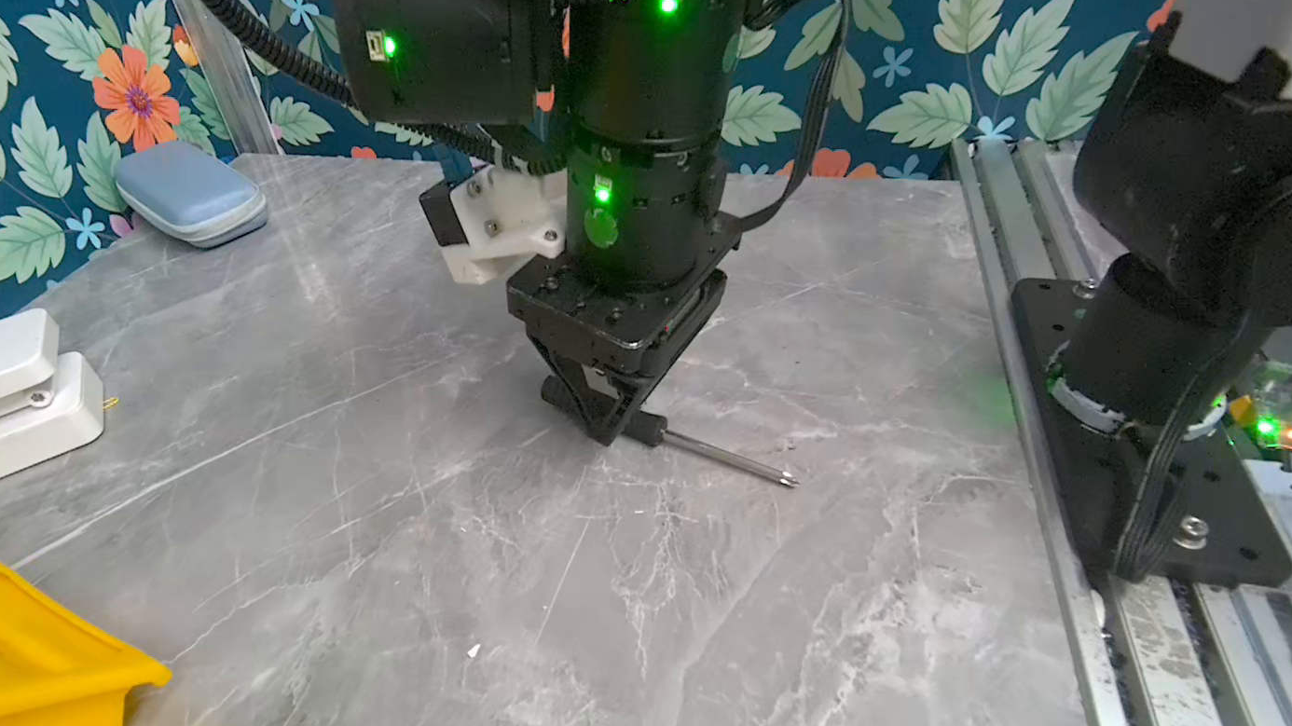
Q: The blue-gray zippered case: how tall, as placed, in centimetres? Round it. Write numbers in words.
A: Five centimetres.
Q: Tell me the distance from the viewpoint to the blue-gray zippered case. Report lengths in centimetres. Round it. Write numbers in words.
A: Fifty-four centimetres.
